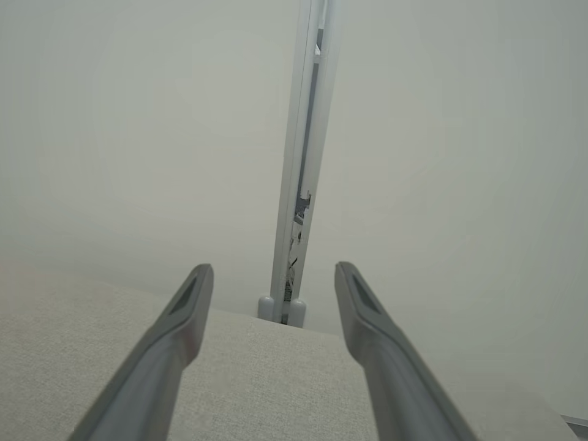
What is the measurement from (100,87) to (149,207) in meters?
0.266

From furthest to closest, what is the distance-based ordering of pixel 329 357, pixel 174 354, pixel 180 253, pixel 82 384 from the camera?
pixel 180 253 → pixel 329 357 → pixel 82 384 → pixel 174 354

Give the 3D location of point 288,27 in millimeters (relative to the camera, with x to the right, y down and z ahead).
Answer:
(-11, -335, 551)

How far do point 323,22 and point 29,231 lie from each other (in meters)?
0.852

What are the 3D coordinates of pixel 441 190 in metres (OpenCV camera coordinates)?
(0.270, -0.054, 0.582)

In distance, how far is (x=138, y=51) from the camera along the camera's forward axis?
593 millimetres

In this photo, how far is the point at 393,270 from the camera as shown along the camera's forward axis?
25.05 inches

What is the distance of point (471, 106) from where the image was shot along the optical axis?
1.774 feet

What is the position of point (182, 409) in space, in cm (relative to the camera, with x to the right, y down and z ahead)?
(-10.0, 17.0, 25.3)

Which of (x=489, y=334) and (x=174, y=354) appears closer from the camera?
(x=174, y=354)

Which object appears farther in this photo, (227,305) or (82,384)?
(227,305)

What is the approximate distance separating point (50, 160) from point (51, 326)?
0.524m

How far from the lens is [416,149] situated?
1.880 ft

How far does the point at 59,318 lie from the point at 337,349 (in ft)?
1.163

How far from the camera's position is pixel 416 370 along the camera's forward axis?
2.64 inches

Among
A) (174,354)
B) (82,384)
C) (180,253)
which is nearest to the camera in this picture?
(174,354)

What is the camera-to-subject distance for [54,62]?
0.617 metres

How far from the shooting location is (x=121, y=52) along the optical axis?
0.598m

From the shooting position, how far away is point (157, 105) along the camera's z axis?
616 mm

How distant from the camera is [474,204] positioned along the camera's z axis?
0.576m

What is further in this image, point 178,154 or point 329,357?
point 178,154

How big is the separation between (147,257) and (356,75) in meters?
0.595

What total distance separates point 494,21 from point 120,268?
88.9 centimetres
